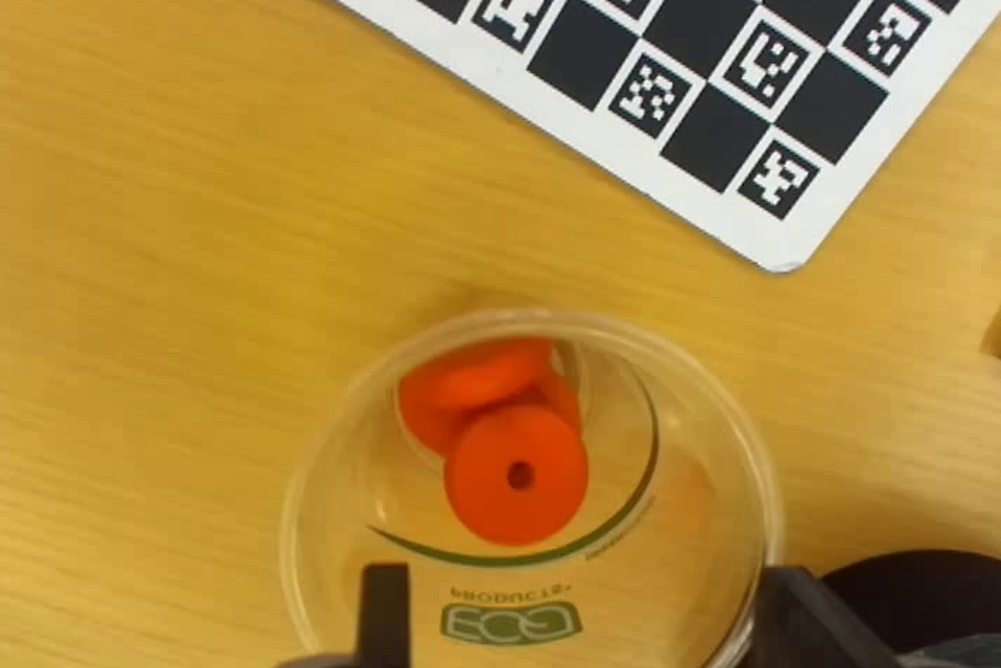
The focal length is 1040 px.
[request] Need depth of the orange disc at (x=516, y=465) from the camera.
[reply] 27.2 centimetres
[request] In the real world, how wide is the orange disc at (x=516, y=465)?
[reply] 3.7 centimetres
